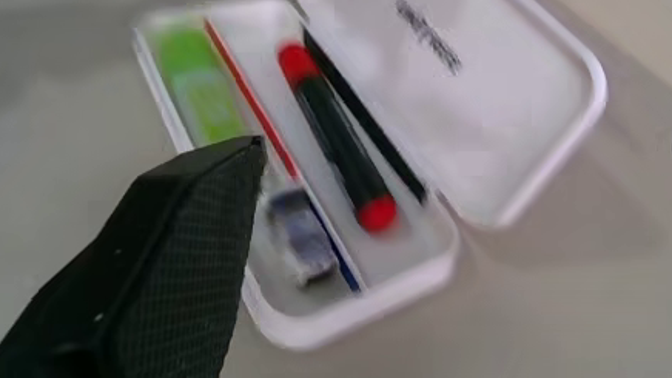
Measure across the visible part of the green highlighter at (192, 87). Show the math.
Actual size ≈ 2.9 cm
Endpoints: (171, 98), (224, 73)
Size in pixels = sqrt((224 - 171)^2 + (98 - 73)^2) = 59 px
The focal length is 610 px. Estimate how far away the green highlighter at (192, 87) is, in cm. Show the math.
Depth = focal length * actual size / size in pixels = 610 * 2.9 / 59 = 30.0 cm
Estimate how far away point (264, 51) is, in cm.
34.5
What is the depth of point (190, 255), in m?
0.071
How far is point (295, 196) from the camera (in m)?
0.261
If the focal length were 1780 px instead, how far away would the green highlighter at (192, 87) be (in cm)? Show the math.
Depth = focal length * actual size / size in pixels = 1780 * 2.9 / 59 = 87.5 cm
